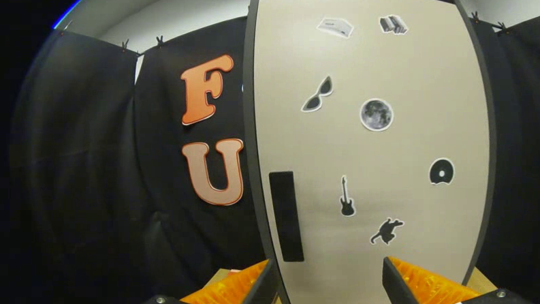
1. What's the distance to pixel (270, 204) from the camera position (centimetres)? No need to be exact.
31 cm.
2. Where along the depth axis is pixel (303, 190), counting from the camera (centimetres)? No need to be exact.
30 cm.
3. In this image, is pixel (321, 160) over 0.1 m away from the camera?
Yes.
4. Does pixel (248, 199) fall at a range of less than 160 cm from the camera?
Yes.
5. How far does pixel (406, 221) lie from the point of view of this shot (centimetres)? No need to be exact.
26 cm.
